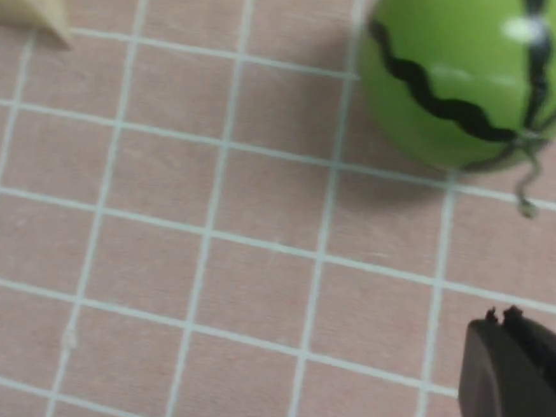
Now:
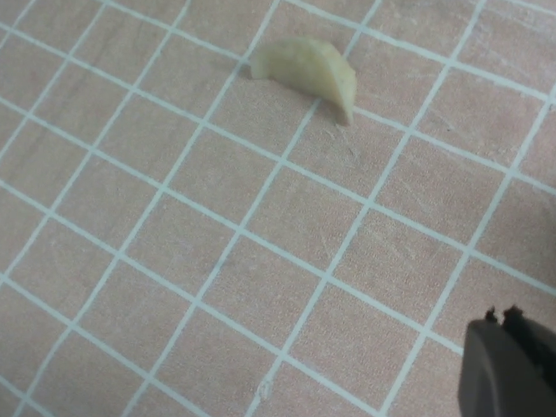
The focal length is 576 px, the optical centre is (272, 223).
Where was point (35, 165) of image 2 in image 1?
out of view
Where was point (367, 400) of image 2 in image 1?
[172, 314]
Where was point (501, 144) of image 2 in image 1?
[223, 31]
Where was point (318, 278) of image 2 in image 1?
[92, 213]
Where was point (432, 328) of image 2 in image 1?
[214, 227]
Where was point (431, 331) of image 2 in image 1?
[213, 230]
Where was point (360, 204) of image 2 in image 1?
[110, 127]
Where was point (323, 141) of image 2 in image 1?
[54, 72]
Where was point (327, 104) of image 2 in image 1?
[43, 32]
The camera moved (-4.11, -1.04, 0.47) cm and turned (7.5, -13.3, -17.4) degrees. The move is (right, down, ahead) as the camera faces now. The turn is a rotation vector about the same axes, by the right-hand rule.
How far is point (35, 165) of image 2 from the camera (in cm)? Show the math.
In image 1: out of view, so can't triangulate
Depth ≈ 32.0 cm
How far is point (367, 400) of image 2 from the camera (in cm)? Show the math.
In image 1: (172, 314)
Lens distortion: small
Corrected for the turn = (172, 314) rotated by (-7.5, 13.3, 17.4) degrees = (270, 376)
Disparity in x = 270 − 367 = -97 px
Pixels from centre = 270 − 272 = -2 px
Depth = (focal length × move right − pixels from centre × move ahead) ÷ disparity = (576 × (-4.11) − (-2) × 0.47) ÷ (-97) = (-2367.36 − (-0.94)) ÷ (-97) = -2366.42 ÷ (-97) = 24.4 cm
